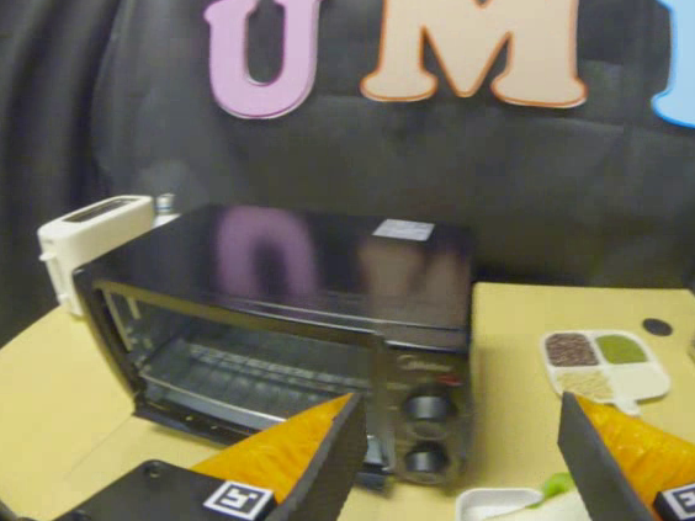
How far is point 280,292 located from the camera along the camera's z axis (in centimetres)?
27.1

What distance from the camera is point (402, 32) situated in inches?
21.83

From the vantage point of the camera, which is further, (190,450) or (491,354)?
(491,354)

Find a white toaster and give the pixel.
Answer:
(90,232)

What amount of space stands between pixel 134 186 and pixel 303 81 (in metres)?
0.54

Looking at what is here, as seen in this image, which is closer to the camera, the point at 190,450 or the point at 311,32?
the point at 190,450

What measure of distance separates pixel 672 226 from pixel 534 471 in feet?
1.82

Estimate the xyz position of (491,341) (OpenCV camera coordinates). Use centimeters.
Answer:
(17.6, 12.0, 47.8)

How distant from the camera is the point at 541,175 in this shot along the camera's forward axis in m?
0.59

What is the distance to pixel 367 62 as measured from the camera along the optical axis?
59.9 centimetres

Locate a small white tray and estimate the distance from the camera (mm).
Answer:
(473, 509), 253 mm

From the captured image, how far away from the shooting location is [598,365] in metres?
0.39

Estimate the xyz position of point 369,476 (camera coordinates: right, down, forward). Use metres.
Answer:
(0.003, 0.195, 0.281)

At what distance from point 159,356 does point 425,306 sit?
0.30 metres

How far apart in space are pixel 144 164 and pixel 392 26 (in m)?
0.65

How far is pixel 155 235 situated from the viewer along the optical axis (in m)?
0.38

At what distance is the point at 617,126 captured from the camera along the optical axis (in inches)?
19.66

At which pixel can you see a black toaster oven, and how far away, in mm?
[280,313], 247 mm

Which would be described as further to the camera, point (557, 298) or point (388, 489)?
point (557, 298)

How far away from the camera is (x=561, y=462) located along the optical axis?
0.29 metres
